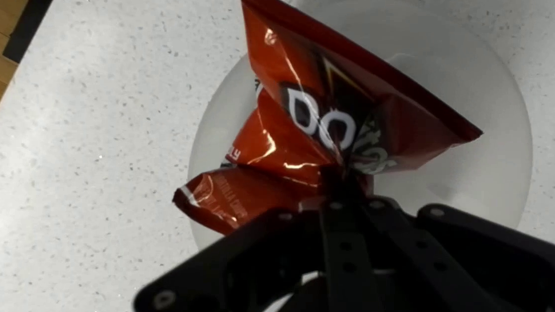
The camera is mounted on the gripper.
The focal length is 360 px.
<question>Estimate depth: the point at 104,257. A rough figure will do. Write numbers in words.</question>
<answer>twenty-seven centimetres</answer>
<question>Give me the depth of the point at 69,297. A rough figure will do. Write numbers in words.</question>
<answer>twenty-seven centimetres</answer>
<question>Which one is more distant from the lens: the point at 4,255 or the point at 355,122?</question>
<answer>the point at 4,255</answer>
